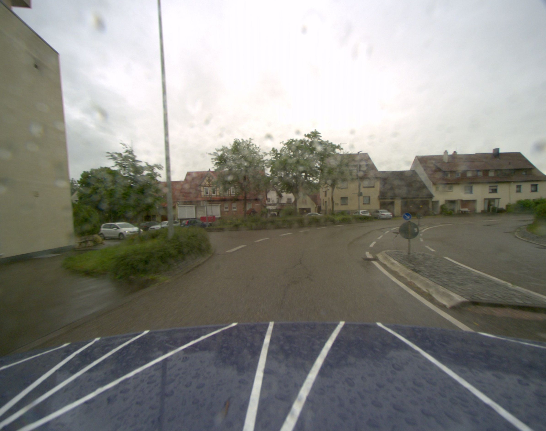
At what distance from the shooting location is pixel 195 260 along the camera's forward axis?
6589 mm

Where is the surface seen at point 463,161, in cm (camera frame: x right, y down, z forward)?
(3394, -968, 3749)

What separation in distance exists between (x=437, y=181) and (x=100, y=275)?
4394 cm

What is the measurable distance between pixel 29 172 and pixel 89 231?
526 centimetres

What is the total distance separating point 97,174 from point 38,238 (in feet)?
125

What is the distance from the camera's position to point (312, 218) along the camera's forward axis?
71.4 ft

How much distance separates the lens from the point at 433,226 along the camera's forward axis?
19.7m

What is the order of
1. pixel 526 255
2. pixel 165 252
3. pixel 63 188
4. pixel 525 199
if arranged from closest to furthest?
pixel 165 252 → pixel 526 255 → pixel 63 188 → pixel 525 199

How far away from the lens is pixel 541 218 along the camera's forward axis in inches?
674

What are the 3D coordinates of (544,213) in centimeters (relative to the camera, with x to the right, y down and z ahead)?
(2201, -12, 1701)

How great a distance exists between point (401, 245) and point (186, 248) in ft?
33.0

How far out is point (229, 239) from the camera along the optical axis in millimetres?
13837

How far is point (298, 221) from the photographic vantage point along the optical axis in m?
21.6

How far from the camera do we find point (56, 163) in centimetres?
1004

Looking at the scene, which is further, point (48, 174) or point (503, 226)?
point (503, 226)

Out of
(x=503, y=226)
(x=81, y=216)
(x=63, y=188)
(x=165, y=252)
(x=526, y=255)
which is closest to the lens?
(x=165, y=252)

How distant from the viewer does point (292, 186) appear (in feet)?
77.8

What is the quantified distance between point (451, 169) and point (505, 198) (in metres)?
9.47

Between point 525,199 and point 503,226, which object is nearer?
point 503,226

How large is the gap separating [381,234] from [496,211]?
35058mm

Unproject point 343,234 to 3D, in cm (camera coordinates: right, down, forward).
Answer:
(497, 137, 1485)

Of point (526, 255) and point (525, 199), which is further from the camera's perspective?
point (525, 199)

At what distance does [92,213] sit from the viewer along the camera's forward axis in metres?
13.6
